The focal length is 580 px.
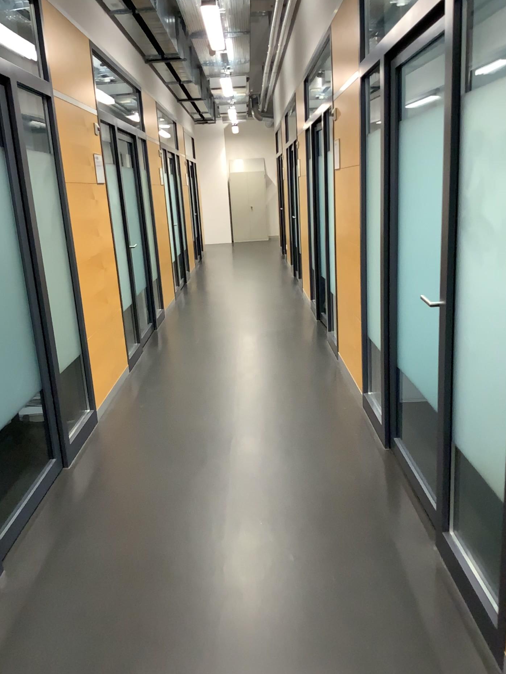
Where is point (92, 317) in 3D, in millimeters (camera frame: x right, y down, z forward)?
(-1082, -131, 3878)

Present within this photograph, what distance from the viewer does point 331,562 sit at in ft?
7.67

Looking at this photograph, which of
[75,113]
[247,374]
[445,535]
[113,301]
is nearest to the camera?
[445,535]

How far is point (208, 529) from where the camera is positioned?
2607mm

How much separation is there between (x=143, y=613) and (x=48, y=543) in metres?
0.68

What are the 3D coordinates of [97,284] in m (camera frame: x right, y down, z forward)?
(-1.08, -0.36, 4.01)

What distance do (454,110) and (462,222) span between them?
0.37 meters

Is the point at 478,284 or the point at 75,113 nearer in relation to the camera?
the point at 478,284

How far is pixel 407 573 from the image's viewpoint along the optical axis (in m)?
2.24

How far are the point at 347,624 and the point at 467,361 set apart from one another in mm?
998

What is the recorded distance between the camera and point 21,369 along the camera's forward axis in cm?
277

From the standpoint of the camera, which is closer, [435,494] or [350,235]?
[435,494]

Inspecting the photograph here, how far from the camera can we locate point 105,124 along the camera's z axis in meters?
4.39

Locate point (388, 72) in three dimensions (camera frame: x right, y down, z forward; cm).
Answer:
(66, -128, 278)

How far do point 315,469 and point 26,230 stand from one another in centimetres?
191

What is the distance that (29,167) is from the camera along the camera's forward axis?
3056 millimetres

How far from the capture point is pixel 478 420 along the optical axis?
1.93 meters

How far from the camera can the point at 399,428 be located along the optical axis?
324cm

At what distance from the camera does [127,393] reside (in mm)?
4335

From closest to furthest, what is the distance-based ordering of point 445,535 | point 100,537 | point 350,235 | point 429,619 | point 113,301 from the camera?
point 429,619 < point 445,535 < point 100,537 < point 350,235 < point 113,301

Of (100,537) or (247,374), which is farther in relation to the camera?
(247,374)

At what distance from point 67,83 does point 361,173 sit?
187 cm

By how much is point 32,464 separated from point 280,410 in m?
1.60
